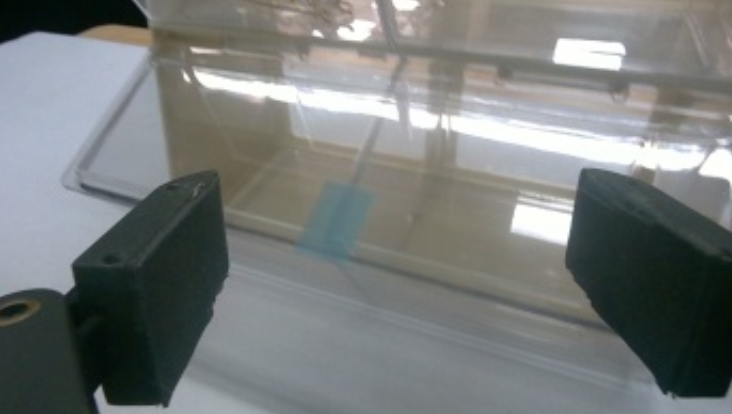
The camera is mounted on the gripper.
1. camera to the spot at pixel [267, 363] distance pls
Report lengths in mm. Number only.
226
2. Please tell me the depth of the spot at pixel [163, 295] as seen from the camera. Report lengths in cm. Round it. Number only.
7
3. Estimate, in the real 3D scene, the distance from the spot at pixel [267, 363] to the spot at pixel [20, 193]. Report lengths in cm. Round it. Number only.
25
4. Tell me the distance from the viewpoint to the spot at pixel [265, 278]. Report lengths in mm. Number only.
268
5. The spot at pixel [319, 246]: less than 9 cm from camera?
no
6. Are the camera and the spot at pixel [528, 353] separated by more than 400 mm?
no
